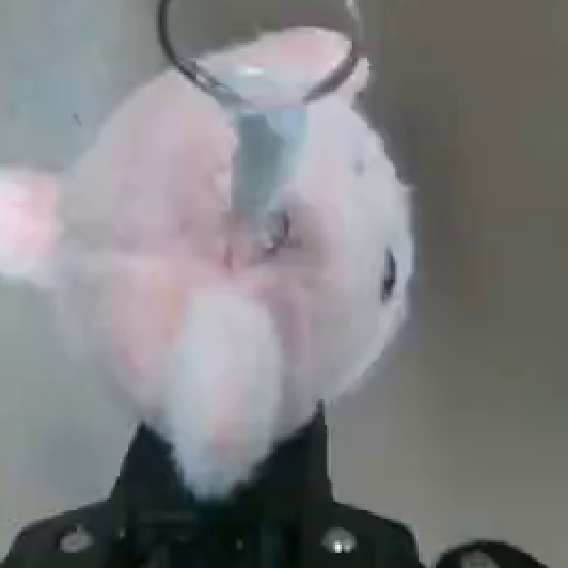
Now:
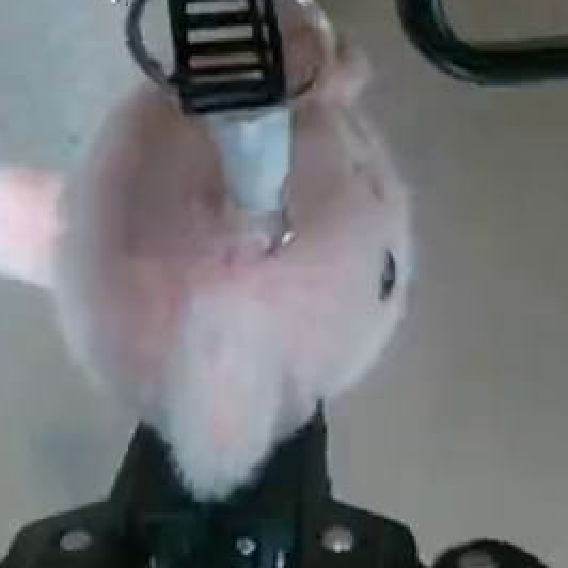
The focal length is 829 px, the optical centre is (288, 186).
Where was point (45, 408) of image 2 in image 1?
[47, 406]
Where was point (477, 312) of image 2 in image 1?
[477, 284]
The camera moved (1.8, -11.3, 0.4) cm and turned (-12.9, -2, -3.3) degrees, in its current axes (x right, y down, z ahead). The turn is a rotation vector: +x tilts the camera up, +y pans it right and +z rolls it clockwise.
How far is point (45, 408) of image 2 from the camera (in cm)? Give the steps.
In image 1: (47, 406)
Lens distortion: small
Corrected for the turn = (47, 406) rotated by (12.9, 2, 3.3) degrees = (79, 201)
Shift in y = 201 - 408 = -207 px
Pixels from centre = 201 - 186 = 15 px
Depth = (focal length · move down - pixels from centre · move ahead) / shift = (829 · (-11.3) - 15 · 0.4) / (-207) = (-9367.7 - 6) / (-207) = -9373.7 / (-207) = 45.3 cm
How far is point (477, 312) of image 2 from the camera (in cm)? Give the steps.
In image 1: (477, 284)
Lens distortion: small
Corrected for the turn = (477, 284) rotated by (12.9, 2, 3.3) degrees = (507, 108)
Shift in y = 108 - 312 = -204 px
Pixels from centre = 108 - 186 = -78 px
Depth = (focal length · move down - pixels from centre · move ahead) / shift = (829 · (-11.3) - (-78) · 0.4) / (-204) = (-9367.7 - (-31.2)) / (-204) = -9336.5 / (-204) = 45.8 cm
